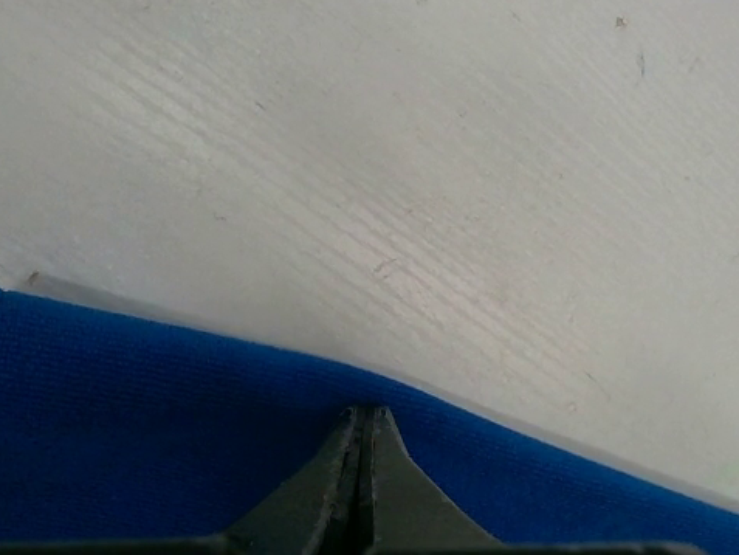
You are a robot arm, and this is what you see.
How far back from the lens is the point at column 555, row 482? Roughly is fine. Answer: About 16 cm.
What's the length of the vector from the point at column 267, row 39 to the point at column 8, row 107? Roughly is fine. Answer: About 6 cm.
Find the depth of the point at column 267, row 39. Roughly is fine. Answer: About 14 cm.
Measure how much further back the point at column 736, row 327 is relative to the point at column 341, row 456. Roughly is fine. Answer: About 7 cm.
Where along the depth axis is the point at column 8, row 107, counting from the camera? Roughly is fine. Answer: About 13 cm.
